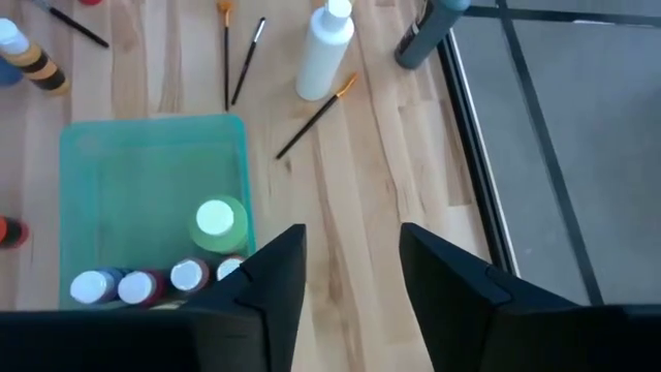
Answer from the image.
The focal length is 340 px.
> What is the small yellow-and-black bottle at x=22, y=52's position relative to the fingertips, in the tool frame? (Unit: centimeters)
32.5 to the left, then 6.1 up, then 27.1 forward
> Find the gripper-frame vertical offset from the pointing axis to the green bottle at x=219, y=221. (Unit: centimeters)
6.4 down
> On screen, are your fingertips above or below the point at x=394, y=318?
above
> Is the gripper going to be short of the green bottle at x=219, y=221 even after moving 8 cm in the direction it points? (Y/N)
Y
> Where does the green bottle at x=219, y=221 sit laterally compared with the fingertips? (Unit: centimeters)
9.6 to the left
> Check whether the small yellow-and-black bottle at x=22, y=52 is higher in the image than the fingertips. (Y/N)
Y
